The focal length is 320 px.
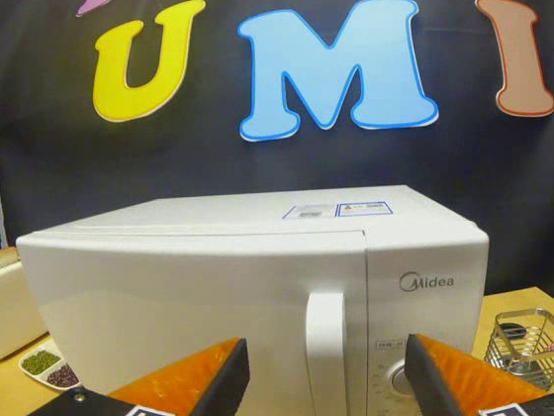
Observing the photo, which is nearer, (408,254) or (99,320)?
(408,254)

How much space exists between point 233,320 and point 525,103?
0.61 m

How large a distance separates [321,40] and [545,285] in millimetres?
702

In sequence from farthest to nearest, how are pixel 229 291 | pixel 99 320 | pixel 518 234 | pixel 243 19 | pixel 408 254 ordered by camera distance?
pixel 243 19 > pixel 518 234 > pixel 99 320 > pixel 229 291 > pixel 408 254

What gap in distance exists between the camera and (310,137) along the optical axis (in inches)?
21.85

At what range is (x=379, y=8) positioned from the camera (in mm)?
474

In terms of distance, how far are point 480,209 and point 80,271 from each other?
1.895 feet

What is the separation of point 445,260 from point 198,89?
1.936ft

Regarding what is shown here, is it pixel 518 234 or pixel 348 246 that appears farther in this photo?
pixel 518 234

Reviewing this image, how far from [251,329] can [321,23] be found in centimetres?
59.0

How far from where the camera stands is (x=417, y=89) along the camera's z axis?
48.4cm

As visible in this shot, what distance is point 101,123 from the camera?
25.49 inches

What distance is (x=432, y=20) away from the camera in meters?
0.45

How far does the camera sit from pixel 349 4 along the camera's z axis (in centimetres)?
49.2

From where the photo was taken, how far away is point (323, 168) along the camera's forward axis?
21.94 inches

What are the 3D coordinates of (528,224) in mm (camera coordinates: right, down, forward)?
(455, 32, 462)

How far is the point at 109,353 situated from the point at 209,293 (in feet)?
0.45

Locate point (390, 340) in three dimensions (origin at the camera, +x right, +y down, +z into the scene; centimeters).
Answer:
(6.4, 9.0, 16.7)

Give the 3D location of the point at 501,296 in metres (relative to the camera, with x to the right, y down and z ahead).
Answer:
(0.385, 0.180, 0.447)

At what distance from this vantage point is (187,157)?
61.7 centimetres

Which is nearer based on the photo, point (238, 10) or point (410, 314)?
point (410, 314)

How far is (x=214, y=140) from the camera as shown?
23.66 inches

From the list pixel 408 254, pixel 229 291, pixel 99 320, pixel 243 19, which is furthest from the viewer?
pixel 243 19
